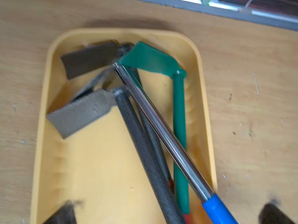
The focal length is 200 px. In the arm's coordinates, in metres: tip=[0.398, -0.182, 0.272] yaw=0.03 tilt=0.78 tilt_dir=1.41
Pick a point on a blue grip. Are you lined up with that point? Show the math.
Blue grip: at (226, 217)
Going straight down, the gripper lands at: (134, 179)
Error right in the picture ≈ 0.115 m
Error up in the picture ≈ -0.038 m
Picture right, in the arm's axes = (cos(yaw), sin(yaw)) = (cos(0.03), sin(0.03)) = (1.000, 0.030)
Picture up, in the arm's axes = (-sin(yaw), cos(yaw)) = (-0.030, 1.000)
Move = error right * picture right + error up * picture up = 0.115 * (1.000, 0.030) + (-0.038) * (-0.030, 1.000) = (0.116, -0.035) m
Goal = tip + move = (0.398, -0.182) + (0.116, -0.035) = (0.514, -0.217) m
Distance to move = sqrt(0.116^2 + (-0.035)^2) = 0.121 m
Lined up (within 0.02 m)? 0.121 >= 0.02, so no
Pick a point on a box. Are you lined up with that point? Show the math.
Box: at (41, 168)
Going straight down, the gripper lands at: (134, 179)
Error right in the picture ≈ -0.128 m
Error up in the picture ≈ 0.019 m
Picture right, in the arm's axes = (cos(yaw), sin(yaw)) = (cos(0.03), sin(0.03)) = (1.000, 0.030)
Picture up, in the arm's axes = (-sin(yaw), cos(yaw)) = (-0.030, 1.000)
Move = error right * picture right + error up * picture up = -0.128 * (1.000, 0.030) + 0.019 * (-0.030, 1.000) = (-0.129, 0.015) m
Goal = tip + move = (0.398, -0.182) + (-0.129, 0.015) = (0.269, -0.167) m
Distance to move = sqrt((-0.129)^2 + 0.015^2) = 0.130 m
Lined up (within 0.02 m)? 0.130 >= 0.02, so no
